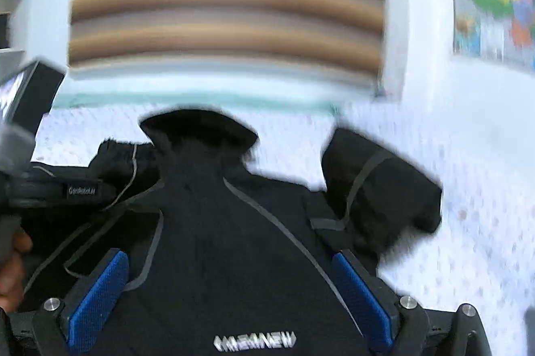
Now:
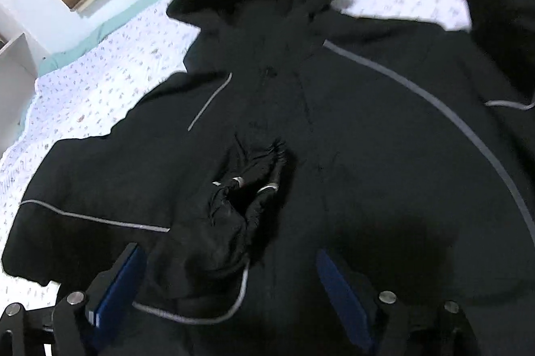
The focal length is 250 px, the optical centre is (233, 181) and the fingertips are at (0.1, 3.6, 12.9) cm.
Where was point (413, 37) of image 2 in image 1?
[280, 189]
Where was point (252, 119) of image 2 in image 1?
[166, 207]
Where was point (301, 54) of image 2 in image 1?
[207, 182]
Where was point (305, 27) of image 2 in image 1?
[216, 168]
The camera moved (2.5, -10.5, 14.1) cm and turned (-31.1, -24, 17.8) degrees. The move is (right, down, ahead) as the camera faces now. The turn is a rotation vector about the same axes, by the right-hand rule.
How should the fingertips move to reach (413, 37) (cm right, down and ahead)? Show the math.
Same point in image 1: (280, 189)
Lens distortion: too large to triangulate
Depth ≈ 17.6 cm
Right of the camera ≈ 18.9 cm
Down from the camera ≈ -15.0 cm
From the fingertips = (right, down, depth) - fingertips = (18.9, -15.0, 17.6) - (0.1, 3.6, 12.9) = (18.8, -18.6, 4.7) cm
Would closing now pinch that exact spot? no
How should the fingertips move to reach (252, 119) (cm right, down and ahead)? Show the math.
Same point in image 1: (166, 207)
Lens distortion: too large to triangulate
Depth ≈ 22.2 cm
Right of the camera = (x - centre x) * depth / focal length = (252 - 233) * 22.2 / 250 = 1.7 cm
Down from the camera = (y - centre y) * depth / focal length = (119 - 181) * 22.2 / 250 = -5.5 cm
From the fingertips = (right, down, depth) - fingertips = (1.7, -5.5, 22.2) - (0.1, 3.6, 12.9) = (1.6, -9.1, 9.3) cm
Would closing now pinch that exact spot? no
